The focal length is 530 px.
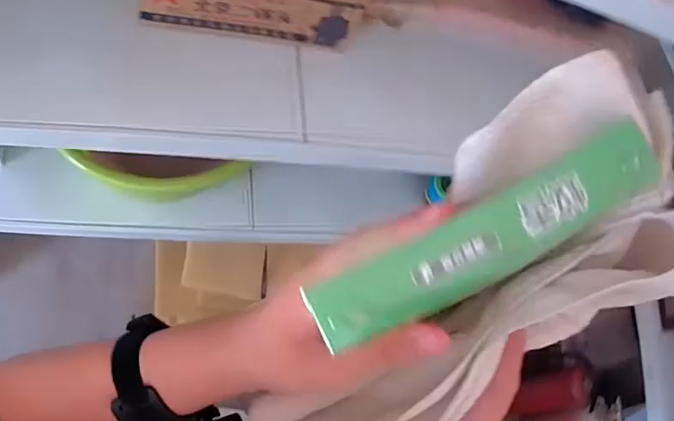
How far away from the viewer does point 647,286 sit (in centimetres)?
21.3

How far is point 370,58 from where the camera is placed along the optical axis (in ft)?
2.732

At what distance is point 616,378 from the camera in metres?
1.741

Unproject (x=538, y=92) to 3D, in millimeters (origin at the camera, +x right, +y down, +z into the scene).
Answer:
(113, -63, 271)

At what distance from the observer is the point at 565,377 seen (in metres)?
1.484

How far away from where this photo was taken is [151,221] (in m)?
1.090

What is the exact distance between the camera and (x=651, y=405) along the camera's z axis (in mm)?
1212

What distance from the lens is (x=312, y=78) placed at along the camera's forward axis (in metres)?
0.800

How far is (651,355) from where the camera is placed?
4.023ft

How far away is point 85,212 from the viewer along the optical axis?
101.0 centimetres
